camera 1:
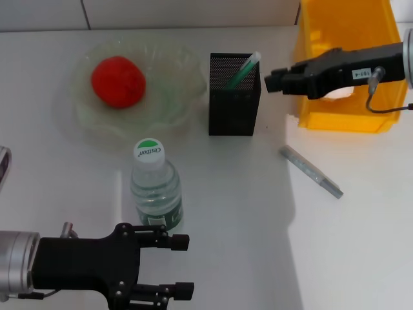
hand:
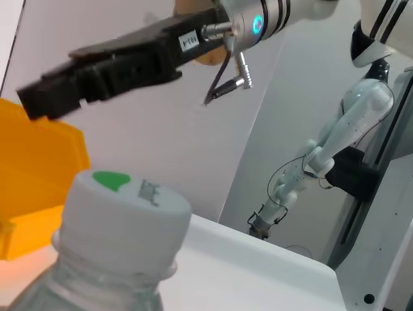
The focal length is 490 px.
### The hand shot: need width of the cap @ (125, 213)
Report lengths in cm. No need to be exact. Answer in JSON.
{"value_cm": 3}

